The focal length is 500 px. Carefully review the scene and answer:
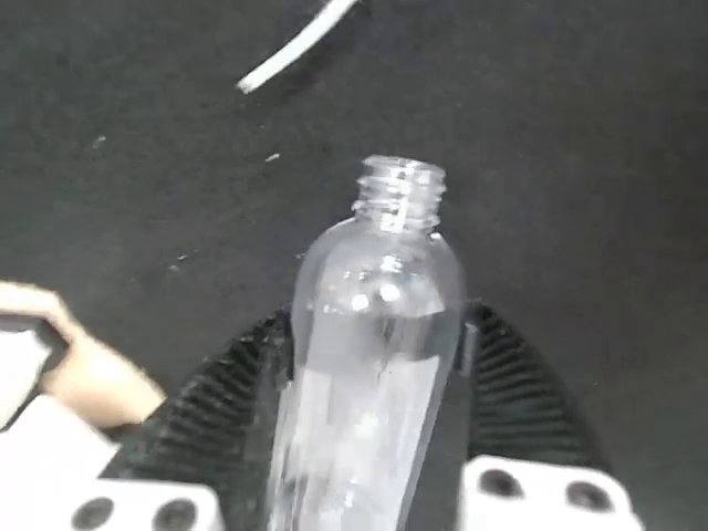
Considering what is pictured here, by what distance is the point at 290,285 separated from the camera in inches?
6.01

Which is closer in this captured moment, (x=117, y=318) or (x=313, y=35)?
(x=313, y=35)

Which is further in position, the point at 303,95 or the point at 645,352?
the point at 645,352

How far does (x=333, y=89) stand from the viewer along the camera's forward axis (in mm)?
127

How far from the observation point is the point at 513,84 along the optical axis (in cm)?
12.5

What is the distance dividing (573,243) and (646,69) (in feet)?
0.157

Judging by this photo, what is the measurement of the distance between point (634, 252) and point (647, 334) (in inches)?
1.30

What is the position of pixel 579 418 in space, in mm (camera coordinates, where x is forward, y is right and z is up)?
(92, 42, -29)

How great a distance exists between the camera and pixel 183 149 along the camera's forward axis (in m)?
0.135

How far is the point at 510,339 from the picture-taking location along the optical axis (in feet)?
0.377

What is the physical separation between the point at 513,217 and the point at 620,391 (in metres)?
0.080

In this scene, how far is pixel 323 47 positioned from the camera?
12.3 centimetres

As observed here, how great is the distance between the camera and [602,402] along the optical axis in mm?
175

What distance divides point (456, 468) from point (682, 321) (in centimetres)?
9.6

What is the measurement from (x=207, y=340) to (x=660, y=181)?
142 millimetres

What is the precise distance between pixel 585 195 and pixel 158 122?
11.6cm

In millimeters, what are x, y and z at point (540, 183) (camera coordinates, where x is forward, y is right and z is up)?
(137, 52, 21)

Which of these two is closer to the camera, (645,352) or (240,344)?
(240,344)

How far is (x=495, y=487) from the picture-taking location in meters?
0.078

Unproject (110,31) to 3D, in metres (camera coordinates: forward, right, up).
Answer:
(0.123, -0.058, 0.056)

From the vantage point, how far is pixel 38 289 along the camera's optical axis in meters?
0.157
